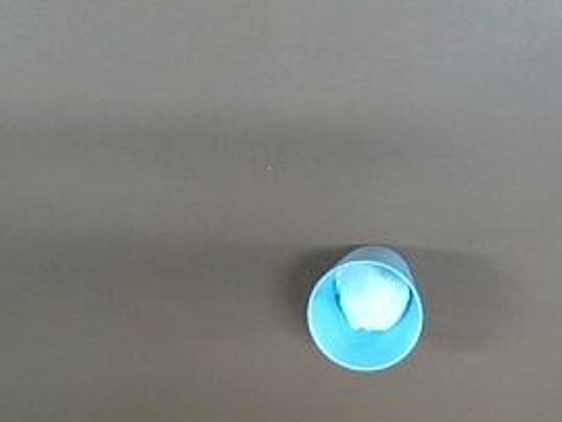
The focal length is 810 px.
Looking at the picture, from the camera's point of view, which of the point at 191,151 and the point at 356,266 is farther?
the point at 191,151

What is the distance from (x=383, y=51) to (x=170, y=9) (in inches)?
6.22

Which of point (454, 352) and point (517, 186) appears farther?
point (454, 352)

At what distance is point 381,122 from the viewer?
58.7 centimetres

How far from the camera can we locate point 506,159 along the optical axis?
57.5 centimetres

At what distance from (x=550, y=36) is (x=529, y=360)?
245 millimetres

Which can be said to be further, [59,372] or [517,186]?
[59,372]

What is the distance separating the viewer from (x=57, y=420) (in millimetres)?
691

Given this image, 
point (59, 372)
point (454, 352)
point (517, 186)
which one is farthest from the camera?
point (59, 372)

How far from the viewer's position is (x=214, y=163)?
619 millimetres

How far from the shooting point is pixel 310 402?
2.120 feet

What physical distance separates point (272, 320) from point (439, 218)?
0.152 metres

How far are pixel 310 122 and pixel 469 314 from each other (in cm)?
18.8

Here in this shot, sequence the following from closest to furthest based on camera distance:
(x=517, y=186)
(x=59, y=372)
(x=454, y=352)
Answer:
(x=517, y=186)
(x=454, y=352)
(x=59, y=372)

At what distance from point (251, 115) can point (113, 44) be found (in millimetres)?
114

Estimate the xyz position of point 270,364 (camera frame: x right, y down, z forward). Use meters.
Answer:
(-0.006, 0.119, 0.646)

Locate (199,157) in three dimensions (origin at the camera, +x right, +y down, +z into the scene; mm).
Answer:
(-59, -40, 620)

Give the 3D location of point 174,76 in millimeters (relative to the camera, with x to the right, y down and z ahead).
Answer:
(-76, -100, 610)

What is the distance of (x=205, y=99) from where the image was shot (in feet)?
1.998

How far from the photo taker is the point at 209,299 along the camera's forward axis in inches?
25.33

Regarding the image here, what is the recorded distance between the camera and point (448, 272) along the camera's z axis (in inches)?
23.71

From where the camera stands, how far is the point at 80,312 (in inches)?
26.22

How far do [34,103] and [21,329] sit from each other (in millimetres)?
180
